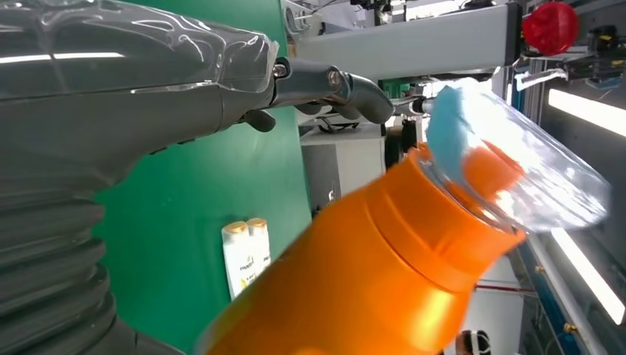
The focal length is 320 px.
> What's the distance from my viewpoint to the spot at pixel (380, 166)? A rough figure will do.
186 cm.
